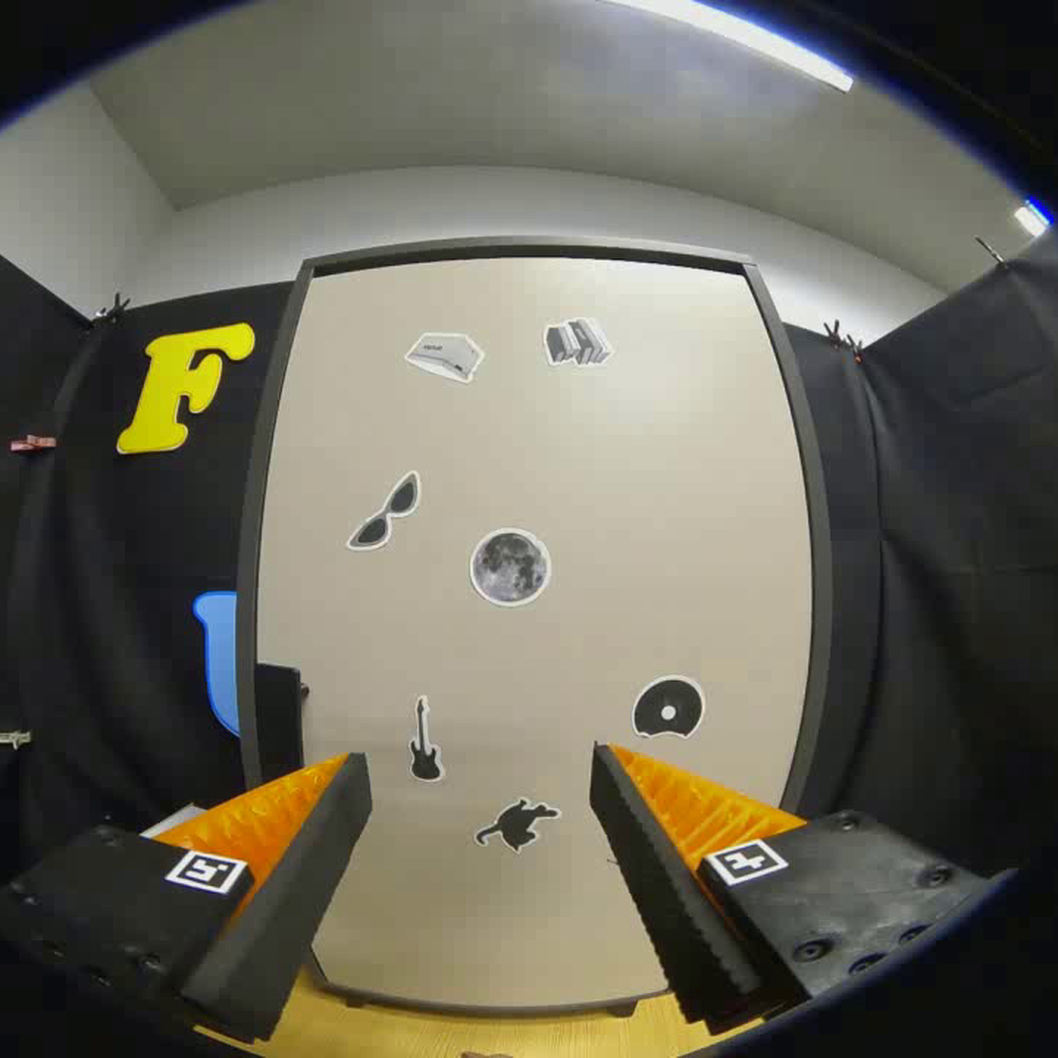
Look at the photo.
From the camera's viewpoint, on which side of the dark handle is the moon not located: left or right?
Left.
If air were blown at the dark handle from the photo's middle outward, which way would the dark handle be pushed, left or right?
Left.
